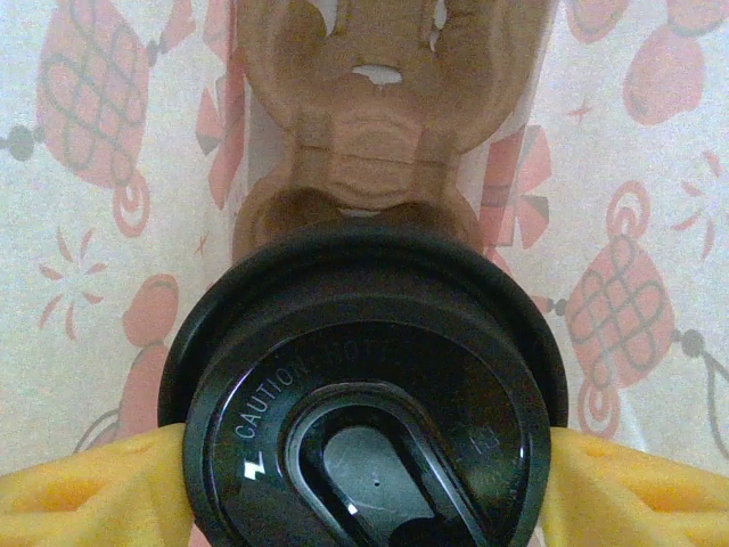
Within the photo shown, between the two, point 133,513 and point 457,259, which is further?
point 457,259

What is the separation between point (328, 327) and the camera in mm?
75

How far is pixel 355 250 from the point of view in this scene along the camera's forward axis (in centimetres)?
8.8

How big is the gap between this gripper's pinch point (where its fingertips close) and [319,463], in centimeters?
1.6

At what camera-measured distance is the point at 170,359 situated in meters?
0.091

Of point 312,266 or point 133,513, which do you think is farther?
point 312,266

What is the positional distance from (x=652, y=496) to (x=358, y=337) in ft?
0.173

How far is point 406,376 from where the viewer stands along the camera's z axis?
0.253 ft

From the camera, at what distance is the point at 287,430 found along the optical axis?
0.256 ft

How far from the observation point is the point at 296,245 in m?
0.086

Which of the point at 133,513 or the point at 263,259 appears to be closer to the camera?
the point at 133,513

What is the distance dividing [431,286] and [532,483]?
0.041 meters

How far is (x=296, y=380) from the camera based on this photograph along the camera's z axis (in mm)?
77

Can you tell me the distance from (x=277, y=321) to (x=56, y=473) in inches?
1.66

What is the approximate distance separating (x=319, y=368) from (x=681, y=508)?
61 mm

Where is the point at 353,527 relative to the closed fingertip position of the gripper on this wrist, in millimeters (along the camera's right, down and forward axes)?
(-3, 10, -11)

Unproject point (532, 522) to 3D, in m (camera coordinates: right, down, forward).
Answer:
(0.032, 0.046, 0.083)

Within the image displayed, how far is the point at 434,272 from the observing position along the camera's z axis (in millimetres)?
88

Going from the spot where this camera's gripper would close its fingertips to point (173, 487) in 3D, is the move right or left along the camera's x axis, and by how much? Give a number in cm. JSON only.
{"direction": "left", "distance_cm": 3.5}

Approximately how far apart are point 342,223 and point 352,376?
30 millimetres

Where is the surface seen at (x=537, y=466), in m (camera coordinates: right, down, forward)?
(0.032, 0.035, 0.081)

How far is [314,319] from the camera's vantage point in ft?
0.242

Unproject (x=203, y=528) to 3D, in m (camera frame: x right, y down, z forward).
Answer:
(-0.031, 0.048, 0.085)
